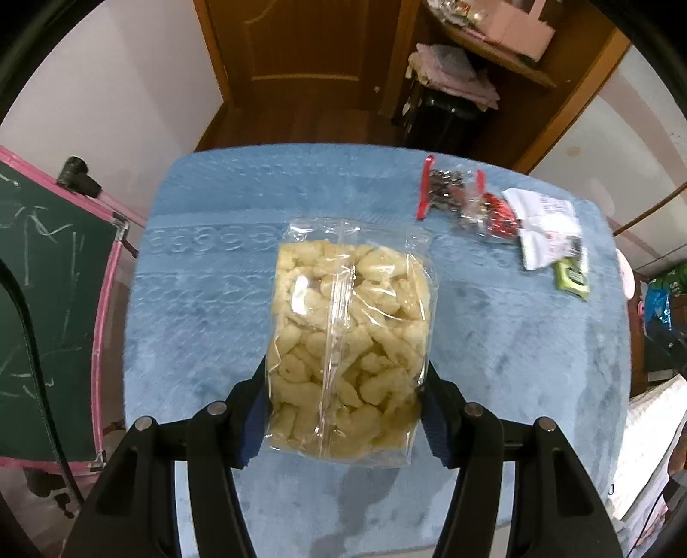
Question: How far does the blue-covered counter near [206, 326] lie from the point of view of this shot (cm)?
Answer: Estimated at 17.5 centimetres.

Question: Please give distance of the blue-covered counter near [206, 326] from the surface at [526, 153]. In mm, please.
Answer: About 841 millimetres apart.

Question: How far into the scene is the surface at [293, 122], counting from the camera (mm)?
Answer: Maybe 1078 millimetres.

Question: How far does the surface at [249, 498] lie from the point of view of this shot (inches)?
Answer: Estimated at 5.6 inches.

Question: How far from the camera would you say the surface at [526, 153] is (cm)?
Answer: The surface at [526, 153] sits about 54.0 centimetres away.

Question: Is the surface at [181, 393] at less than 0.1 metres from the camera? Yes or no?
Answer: No

